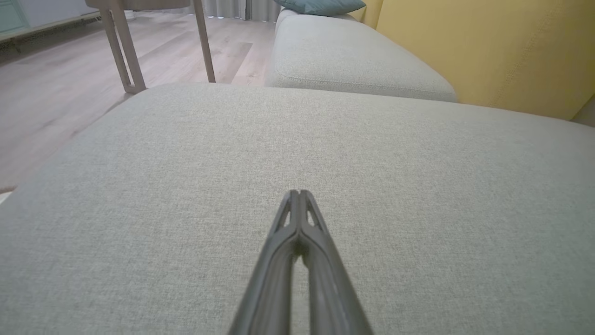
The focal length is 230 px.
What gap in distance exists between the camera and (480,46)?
61.8 centimetres

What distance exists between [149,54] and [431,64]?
188.5 cm

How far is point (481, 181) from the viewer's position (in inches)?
9.92

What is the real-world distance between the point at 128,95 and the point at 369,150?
1.35m

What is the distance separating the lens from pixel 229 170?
9.26 inches

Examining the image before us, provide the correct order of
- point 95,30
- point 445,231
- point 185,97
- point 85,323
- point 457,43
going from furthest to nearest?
1. point 95,30
2. point 457,43
3. point 185,97
4. point 445,231
5. point 85,323

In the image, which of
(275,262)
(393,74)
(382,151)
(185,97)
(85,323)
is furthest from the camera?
(393,74)

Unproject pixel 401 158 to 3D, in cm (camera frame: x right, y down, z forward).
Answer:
(12.4, -2.3, 26.9)

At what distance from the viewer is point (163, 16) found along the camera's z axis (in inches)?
111.96

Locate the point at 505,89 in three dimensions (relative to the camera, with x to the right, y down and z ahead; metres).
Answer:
(0.546, -0.230, 0.569)

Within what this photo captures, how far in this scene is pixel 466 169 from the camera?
0.26 meters

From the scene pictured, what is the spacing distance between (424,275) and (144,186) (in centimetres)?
25.9

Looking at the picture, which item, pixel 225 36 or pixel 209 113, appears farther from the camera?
pixel 225 36

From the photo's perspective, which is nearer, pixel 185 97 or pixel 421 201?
pixel 421 201

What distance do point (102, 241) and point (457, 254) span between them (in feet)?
0.96

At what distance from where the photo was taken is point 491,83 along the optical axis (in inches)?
23.28

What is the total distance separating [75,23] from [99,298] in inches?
129.83

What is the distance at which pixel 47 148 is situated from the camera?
787mm

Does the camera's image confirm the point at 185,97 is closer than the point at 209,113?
No

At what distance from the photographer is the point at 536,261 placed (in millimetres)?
189

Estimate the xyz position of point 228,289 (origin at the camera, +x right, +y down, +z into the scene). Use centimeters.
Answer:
(-4.8, 7.9, 15.8)

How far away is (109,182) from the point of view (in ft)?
0.71

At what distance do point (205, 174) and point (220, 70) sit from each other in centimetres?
154.8
